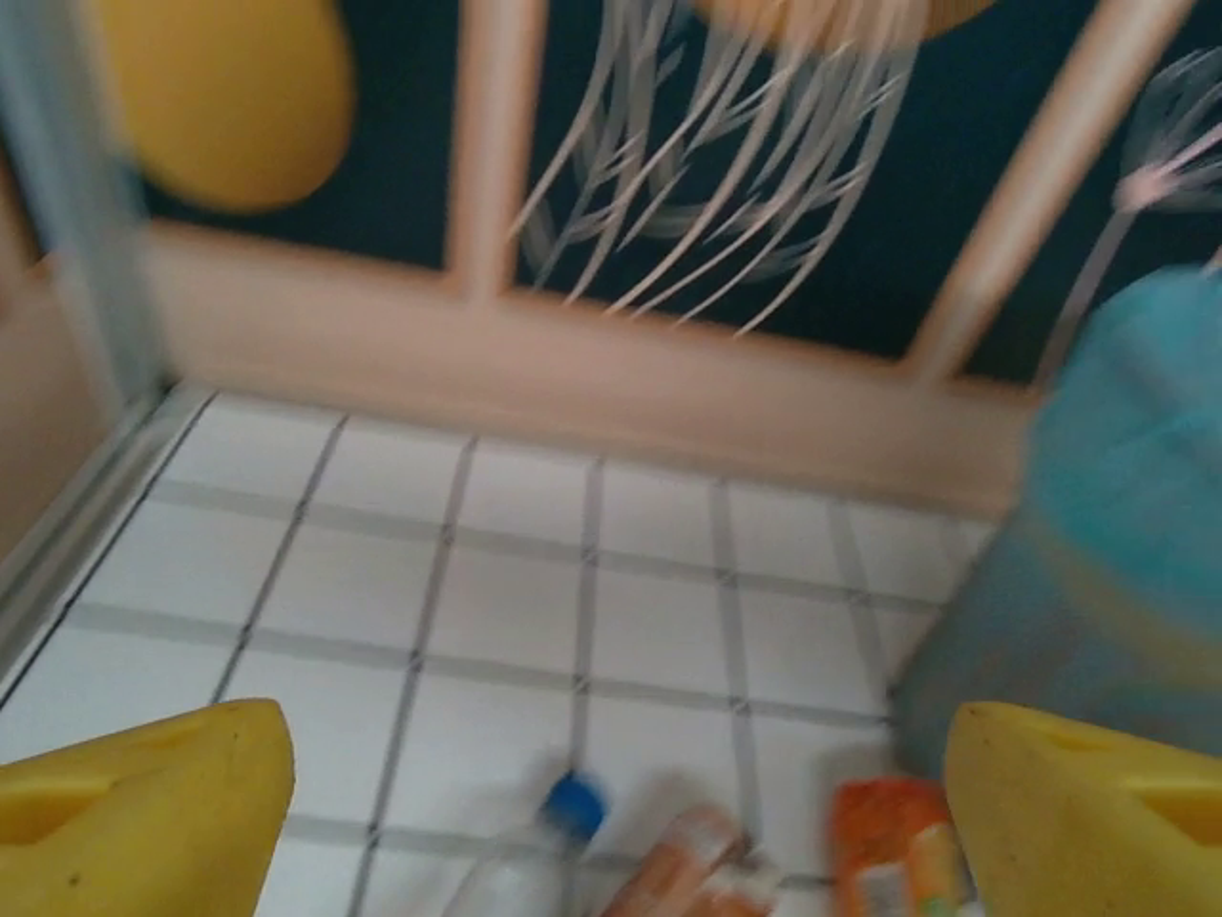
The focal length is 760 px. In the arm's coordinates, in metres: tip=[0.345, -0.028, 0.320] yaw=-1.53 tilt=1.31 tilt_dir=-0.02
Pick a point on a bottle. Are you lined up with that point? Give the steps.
Bottle: at (503, 887)
Going straight down, the gripper lands: below the image
Error right in the image ≈ 0.009 m
Error up in the image ≈ 0.080 m
Image right, in the arm's axes = (cos(yaw), sin(yaw)) = (cos(-1.53), sin(-1.53)) = (0.041, -0.999)
Image up, in the arm's axes = (-sin(yaw), cos(yaw)) = (0.999, 0.041)
Move = error right × image right + error up × image up = 0.009 × (0.041, -0.999) + 0.080 × (0.999, 0.041) = (0.080, -0.006) m
Goal = tip + move = (0.345, -0.028) + (0.080, -0.006) = (0.425, -0.034) m
Length of the move = √(0.080² + (-0.006)²) = 0.080 m
Lined up (within 0.02 m)? 0.080 ≥ 0.02, so no
